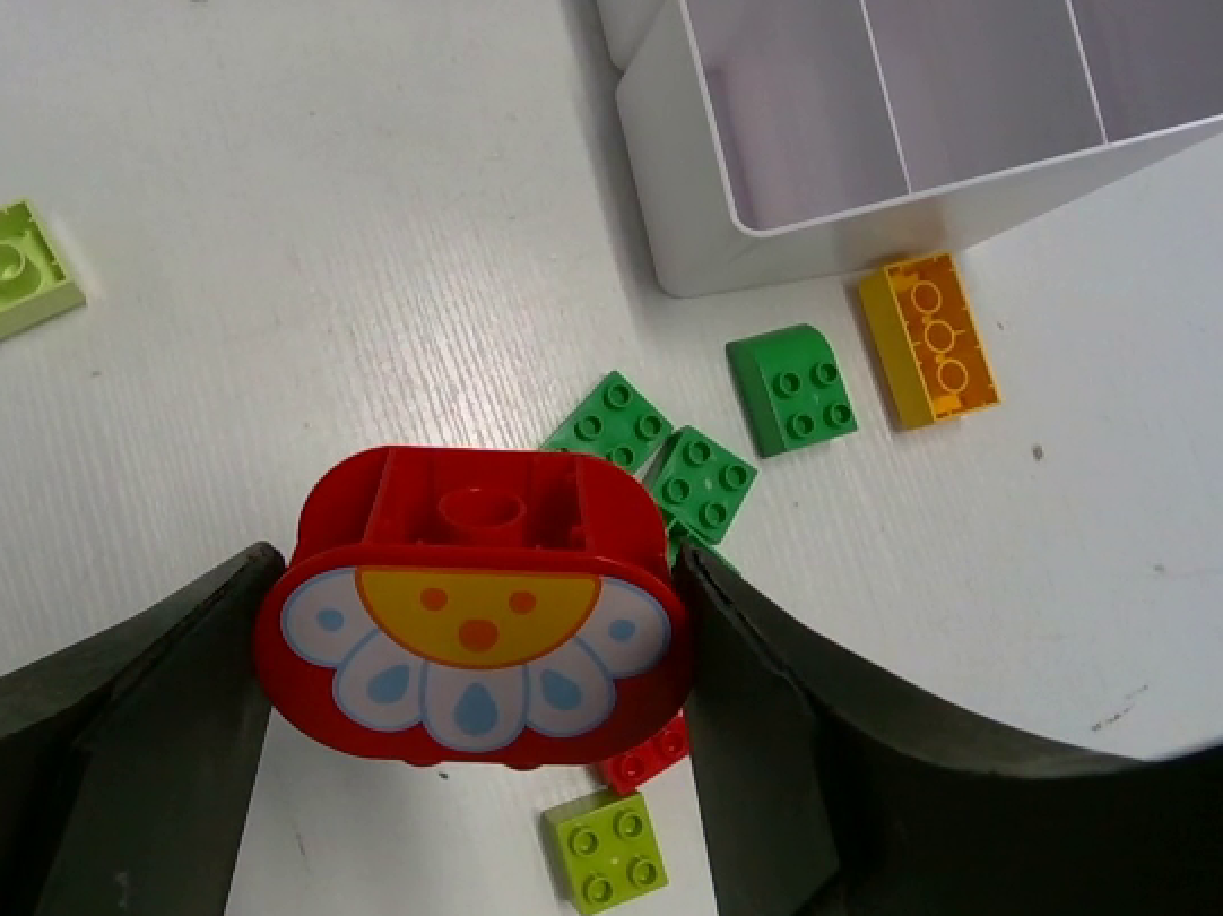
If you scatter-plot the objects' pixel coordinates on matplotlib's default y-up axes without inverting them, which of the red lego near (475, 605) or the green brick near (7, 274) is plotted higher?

the red lego

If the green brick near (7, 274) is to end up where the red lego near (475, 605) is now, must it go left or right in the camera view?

right

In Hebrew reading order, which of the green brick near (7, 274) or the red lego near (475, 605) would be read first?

the red lego

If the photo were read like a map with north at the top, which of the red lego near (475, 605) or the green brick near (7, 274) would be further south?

the red lego

